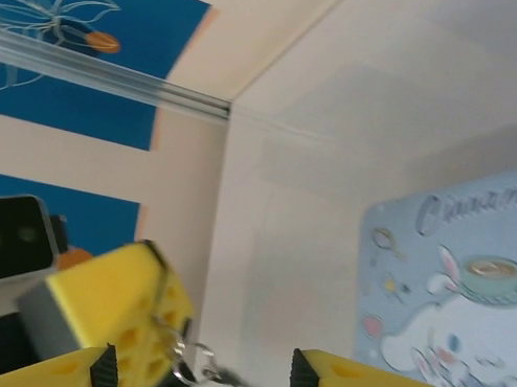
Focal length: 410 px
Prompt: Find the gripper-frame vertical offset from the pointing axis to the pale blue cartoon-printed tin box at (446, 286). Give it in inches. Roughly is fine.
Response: down by 2

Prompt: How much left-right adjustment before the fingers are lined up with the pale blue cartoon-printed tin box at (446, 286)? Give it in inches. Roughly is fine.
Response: right by 5

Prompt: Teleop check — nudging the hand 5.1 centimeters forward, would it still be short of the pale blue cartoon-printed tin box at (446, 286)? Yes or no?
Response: Yes.

